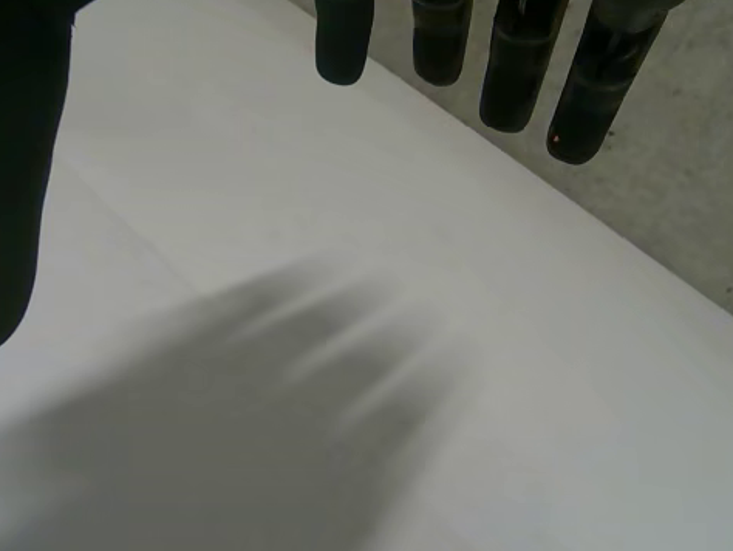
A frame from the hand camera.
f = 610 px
- Need the farther of the spot at (375, 520) and the spot at (724, 384) from the camera.
- The spot at (724, 384).
- Depth comparison between the spot at (286, 11) and the spot at (177, 287): which is farther?
- The spot at (286, 11).
- nearer the camera? the spot at (552, 291) or the spot at (158, 381)
- The spot at (158, 381).
- Can you measure the spot at (375, 520) to the spot at (177, 287), in inches? A rough figure will do.
- About 7 inches.
- What distance separates the spot at (724, 13) from the camera, in inches? A rough figure will do.
- About 23 inches.
- what is distance between the spot at (724, 13) and the spot at (286, 11)
In inches, please. A rough figure will do.
- About 18 inches.
- The spot at (158, 381) and the spot at (552, 291): distance, in inches? A rough figure will do.
- About 13 inches.
